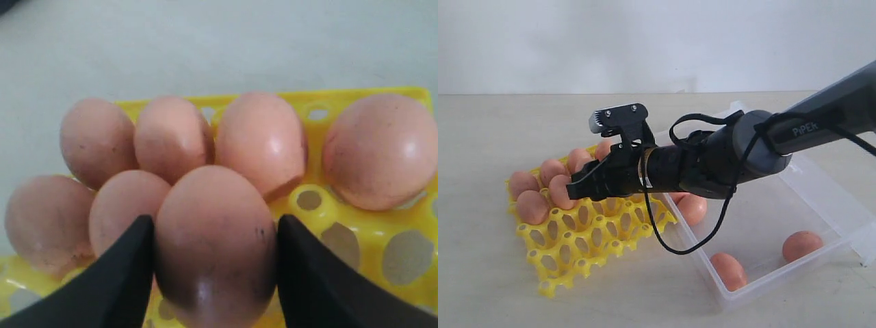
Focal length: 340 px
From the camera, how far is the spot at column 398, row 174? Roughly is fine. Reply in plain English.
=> About 122 mm from the camera.
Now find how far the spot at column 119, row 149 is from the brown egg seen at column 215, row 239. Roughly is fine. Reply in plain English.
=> Roughly 104 mm.
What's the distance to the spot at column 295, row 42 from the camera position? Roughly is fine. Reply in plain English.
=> The depth is 274 mm.
